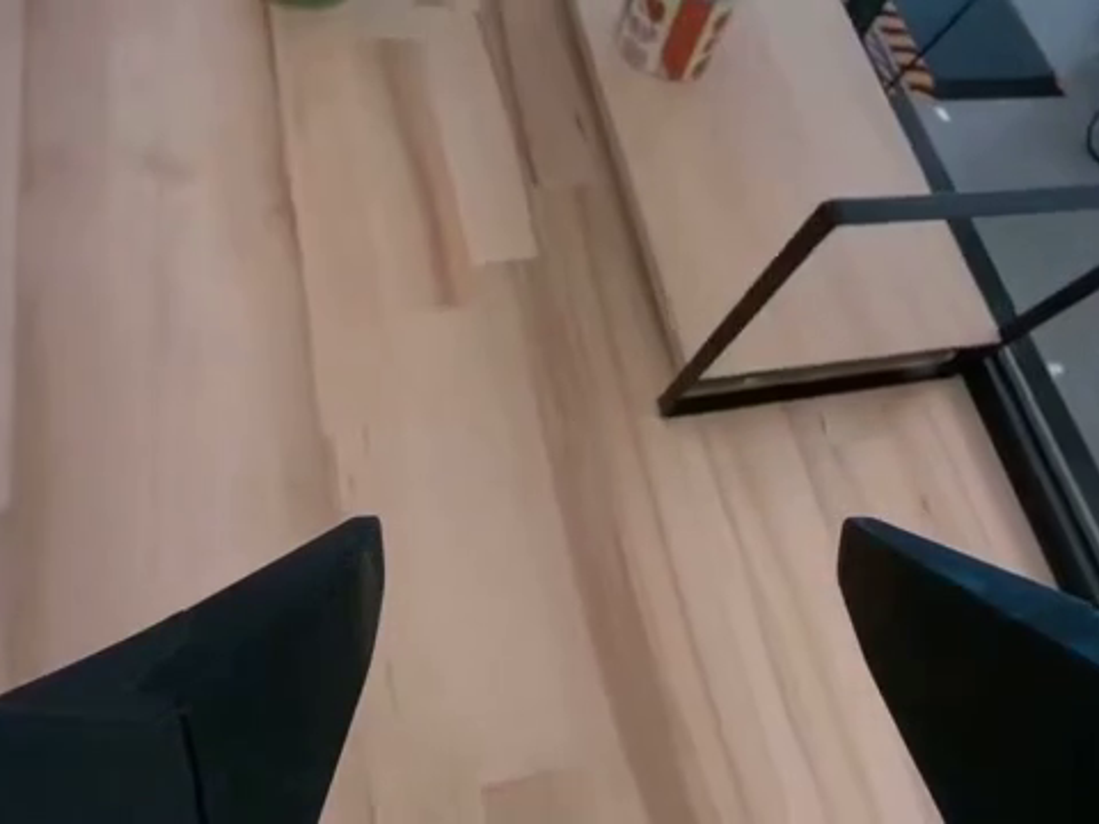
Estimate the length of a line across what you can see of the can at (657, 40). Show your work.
Actual size ~ 5.8 cm
Edge pixels: (619, 40), (717, 40)
Size in the image = 717 - 619 = 98 px
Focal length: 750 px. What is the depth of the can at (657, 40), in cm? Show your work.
Depth = focal length * actual size / size in the image = 750 * 5.8 / 98 = 44.4 cm
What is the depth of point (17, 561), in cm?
32.5
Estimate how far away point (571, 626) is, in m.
0.363
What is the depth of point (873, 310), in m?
0.417
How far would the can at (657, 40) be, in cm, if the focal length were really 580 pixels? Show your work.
Depth = focal length * actual size / size in the image = 580 * 5.8 / 98 = 34.3 cm
